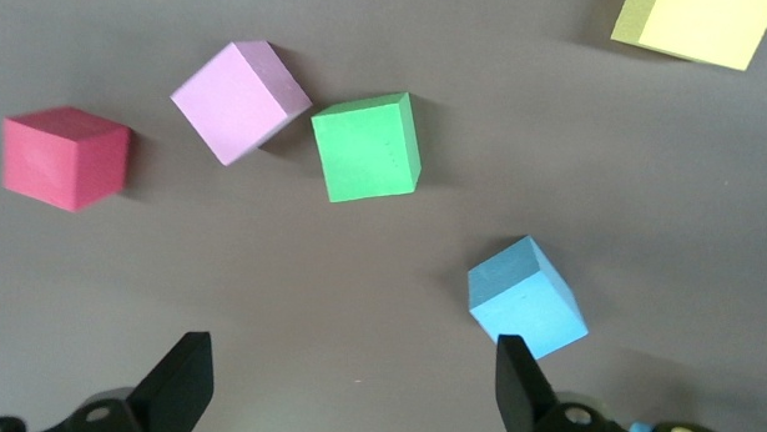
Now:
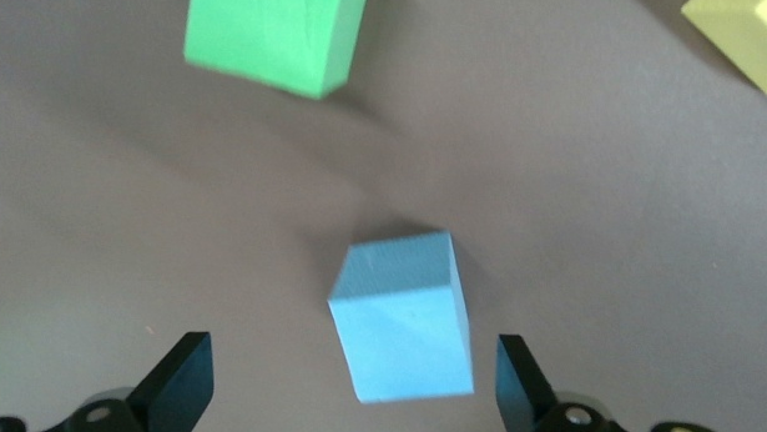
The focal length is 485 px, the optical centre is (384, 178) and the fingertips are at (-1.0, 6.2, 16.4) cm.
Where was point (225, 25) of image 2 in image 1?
[347, 176]
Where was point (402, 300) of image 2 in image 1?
[515, 291]
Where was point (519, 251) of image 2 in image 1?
[582, 228]
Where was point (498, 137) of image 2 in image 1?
[533, 161]
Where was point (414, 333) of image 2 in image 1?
[532, 310]
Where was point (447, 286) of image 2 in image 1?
[539, 271]
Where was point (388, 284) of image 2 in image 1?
[502, 284]
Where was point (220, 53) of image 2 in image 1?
[349, 192]
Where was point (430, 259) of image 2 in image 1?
[522, 257]
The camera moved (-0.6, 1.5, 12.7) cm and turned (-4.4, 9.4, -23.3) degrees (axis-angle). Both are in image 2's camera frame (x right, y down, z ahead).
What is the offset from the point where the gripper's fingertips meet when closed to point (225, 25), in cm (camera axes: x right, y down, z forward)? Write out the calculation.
In image 1: (347, 176)
Lens distortion: small
Without the rotation = (347, 176) rotated by (4.4, -9.4, 23.3) degrees = (279, 108)
Shift in y = 108 − 25 = 83 px
Pixels from centre = 108 − 178 = -70 px
Depth = (focal length × move down − pixels from centre × move ahead) ÷ shift = (485 × 1.5 − (-70) × 12.7) ÷ 83 = (727.5 − (-889)) ÷ 83 = 1616.5 ÷ 83 = 19.5 cm
Right of the camera = (x − centre x) × depth ÷ focal length = (225 − 384) × 19.5 ÷ 485 = -6.4 cm
Down from the camera = (y − centre y) × depth ÷ focal length = (25 − 178) × 19.5 ÷ 485 = -6.2 cm
From the fingertips = (right, down, depth) − fingertips = (-6.4, -6.2, 19.5) − (-1.0, 6.2, 16.4) = (-5.4, -12.4, 3.1) cm
Between the fingers? no
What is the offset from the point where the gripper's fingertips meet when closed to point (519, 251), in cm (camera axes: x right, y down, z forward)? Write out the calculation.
In image 1: (582, 228)
Lens distortion: small
Without the rotation = (582, 228) rotated by (4.4, -9.4, 23.3) degrees = (469, 245)
Shift in x = 469 − 519 = -50 px
Pixels from centre = 469 − 384 = 85 px
Depth = (focal length × move right − pixels from centre × move ahead) ÷ shift = (485 × (-0.6) − 85 × 12.7) ÷ (-50) = (-291 − 1079.5) ÷ (-50) = -1370.5 ÷ (-50) = 27.4 cm
Right of the camera = (x − centre x) × depth ÷ focal length = (519 − 384) × 27.4 ÷ 485 = 7.6 cm
Down from the camera = (y − centre y) × depth ÷ focal length = (251 − 178) × 27.4 ÷ 485 = 4.1 cm
From the fingertips = (right, down, depth) − fingertips = (7.6, 4.1, 27.4) − (-1.0, 6.2, 16.4) = (8.6, -2.1, 11.0) cm
Between the fingers? no
